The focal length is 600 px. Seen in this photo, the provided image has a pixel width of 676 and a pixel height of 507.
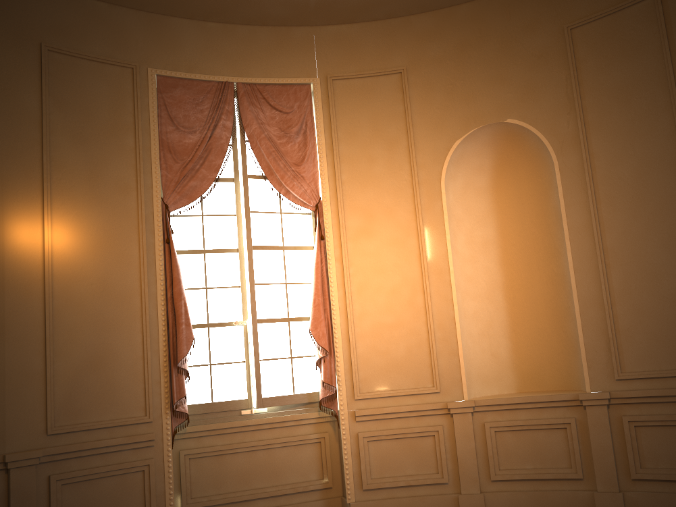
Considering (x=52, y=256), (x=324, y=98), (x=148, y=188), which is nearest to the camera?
(x=52, y=256)

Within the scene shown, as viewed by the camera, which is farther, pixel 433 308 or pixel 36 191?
pixel 433 308

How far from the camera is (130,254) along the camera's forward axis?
15.1ft

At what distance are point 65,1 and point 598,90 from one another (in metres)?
4.14

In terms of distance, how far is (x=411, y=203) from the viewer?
5.10 metres

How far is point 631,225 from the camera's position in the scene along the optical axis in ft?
14.3

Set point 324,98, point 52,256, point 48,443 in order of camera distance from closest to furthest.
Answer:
point 48,443 → point 52,256 → point 324,98

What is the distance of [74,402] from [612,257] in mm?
4023

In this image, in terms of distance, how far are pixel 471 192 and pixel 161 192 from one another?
105 inches

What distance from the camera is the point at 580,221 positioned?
458cm

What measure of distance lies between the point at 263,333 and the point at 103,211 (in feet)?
5.06

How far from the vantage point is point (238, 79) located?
5229 mm

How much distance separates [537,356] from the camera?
5017 mm

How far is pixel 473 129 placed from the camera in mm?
5061

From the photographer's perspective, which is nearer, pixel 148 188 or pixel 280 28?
pixel 148 188

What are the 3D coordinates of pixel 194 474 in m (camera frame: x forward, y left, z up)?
(4.70, 1.13, -1.75)

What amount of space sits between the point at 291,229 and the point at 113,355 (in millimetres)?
1774

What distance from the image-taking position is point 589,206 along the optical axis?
4.56 meters

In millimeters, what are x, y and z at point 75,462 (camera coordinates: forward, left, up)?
(4113, 1790, -1427)

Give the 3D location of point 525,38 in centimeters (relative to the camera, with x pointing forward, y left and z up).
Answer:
(499, -155, 178)

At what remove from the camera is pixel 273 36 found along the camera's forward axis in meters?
5.39

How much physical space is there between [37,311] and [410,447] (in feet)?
9.65

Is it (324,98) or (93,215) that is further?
(324,98)
